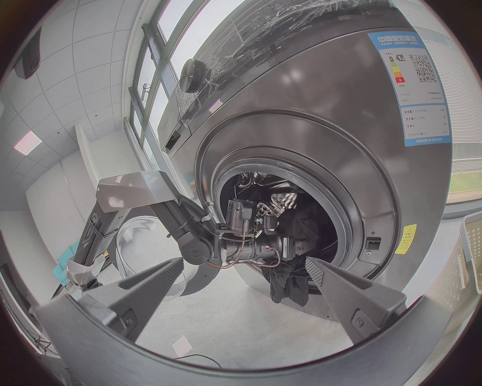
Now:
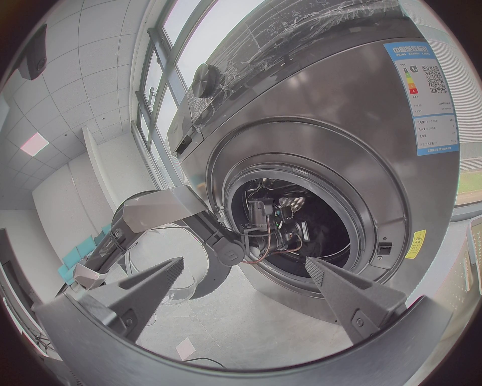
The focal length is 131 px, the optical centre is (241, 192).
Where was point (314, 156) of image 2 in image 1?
[300, 149]
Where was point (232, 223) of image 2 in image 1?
[221, 218]
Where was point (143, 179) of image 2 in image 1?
hidden
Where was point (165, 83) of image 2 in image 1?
[158, 79]
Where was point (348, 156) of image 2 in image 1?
[333, 148]
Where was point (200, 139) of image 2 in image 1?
[188, 134]
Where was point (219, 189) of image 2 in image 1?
[209, 184]
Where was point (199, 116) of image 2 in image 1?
[186, 111]
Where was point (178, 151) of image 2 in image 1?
[168, 147]
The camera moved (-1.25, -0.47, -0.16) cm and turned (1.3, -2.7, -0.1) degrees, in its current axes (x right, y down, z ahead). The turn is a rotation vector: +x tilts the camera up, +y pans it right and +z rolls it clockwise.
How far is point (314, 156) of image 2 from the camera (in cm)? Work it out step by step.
Match in image 1: (300, 149)
Lens distortion: too large to triangulate
Estimated depth ≈ 14.4 cm
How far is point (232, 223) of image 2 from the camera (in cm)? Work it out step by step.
Match in image 1: (221, 218)
Lens distortion: small
With the camera's turn undone = (221, 218) rotated by (-1.3, 2.7, 0.1) degrees = (227, 221)
Parallax in x = 227 - 232 = -5 px, too small to triangulate
Estimated depth ≈ 36.9 cm
